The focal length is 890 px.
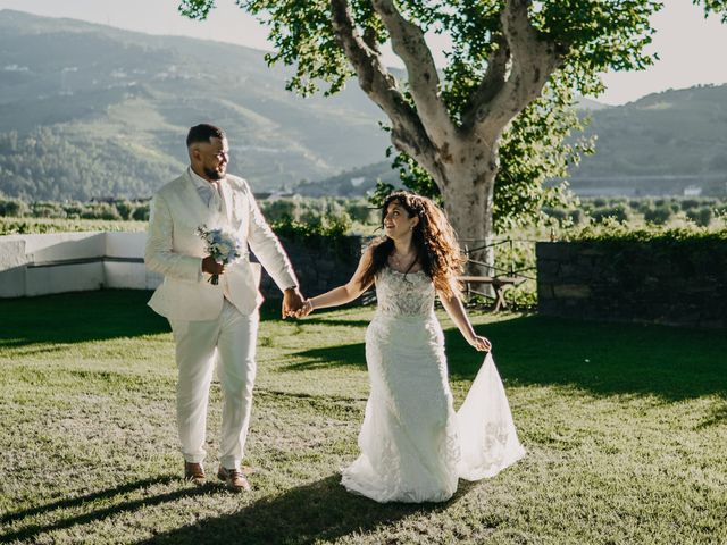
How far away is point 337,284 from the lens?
18594mm

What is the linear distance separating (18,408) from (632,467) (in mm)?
5717

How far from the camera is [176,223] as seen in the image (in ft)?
19.2

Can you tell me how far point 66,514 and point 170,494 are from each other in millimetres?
685

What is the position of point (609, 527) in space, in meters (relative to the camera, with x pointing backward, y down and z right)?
(-5.18, 1.49, 1.44)

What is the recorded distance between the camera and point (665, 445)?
708cm

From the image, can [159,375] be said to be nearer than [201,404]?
No

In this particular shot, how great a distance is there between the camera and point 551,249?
50.9 feet

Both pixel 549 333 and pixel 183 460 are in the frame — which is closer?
pixel 183 460

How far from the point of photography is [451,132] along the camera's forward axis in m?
17.2

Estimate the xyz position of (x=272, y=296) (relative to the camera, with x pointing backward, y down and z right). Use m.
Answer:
(-19.48, 0.54, -2.01)

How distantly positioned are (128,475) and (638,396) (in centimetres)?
519

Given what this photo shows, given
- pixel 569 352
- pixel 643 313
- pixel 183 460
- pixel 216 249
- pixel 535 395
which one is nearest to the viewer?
pixel 216 249

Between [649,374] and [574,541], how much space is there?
574 cm

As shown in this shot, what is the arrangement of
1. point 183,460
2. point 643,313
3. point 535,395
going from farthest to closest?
point 643,313 > point 535,395 > point 183,460

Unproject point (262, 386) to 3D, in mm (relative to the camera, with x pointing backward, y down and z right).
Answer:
(-9766, 1258, -1108)

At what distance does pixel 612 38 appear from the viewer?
17.5m

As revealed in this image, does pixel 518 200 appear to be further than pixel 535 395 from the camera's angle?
Yes

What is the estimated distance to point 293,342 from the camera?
13.6 metres

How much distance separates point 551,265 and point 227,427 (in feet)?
34.4

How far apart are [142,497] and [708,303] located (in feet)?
34.1

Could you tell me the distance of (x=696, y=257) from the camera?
45.0 ft

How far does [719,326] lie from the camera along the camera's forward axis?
44.5ft
